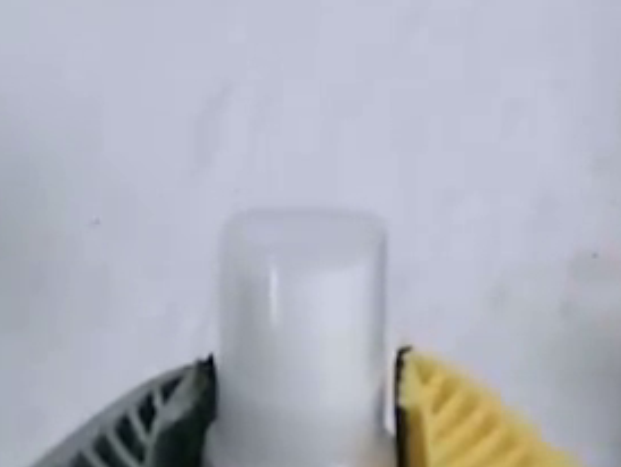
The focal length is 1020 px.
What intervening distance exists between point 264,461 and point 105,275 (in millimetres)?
164

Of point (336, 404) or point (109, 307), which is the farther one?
point (109, 307)

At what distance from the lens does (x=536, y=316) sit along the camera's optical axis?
27.7cm

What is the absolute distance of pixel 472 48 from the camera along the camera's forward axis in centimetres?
30.7

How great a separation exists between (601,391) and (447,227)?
0.195ft

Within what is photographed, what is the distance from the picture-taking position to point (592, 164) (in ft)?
0.968

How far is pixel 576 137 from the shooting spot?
0.978 feet

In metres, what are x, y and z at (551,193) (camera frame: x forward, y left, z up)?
(0.291, -0.069, 0.011)

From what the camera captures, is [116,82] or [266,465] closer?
[266,465]

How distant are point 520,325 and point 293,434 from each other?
16.8cm

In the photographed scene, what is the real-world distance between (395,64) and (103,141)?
89 millimetres

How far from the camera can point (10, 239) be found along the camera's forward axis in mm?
277

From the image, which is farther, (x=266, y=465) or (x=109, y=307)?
(x=109, y=307)

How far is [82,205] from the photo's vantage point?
0.282 m

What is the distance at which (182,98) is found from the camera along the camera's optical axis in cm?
29.6

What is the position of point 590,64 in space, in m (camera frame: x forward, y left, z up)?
(0.307, -0.085, 0.051)

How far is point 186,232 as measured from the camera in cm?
28.1

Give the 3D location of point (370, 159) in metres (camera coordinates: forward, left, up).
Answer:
(0.292, -0.017, 0.021)

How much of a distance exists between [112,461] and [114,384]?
0.511ft

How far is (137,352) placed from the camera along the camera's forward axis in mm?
268
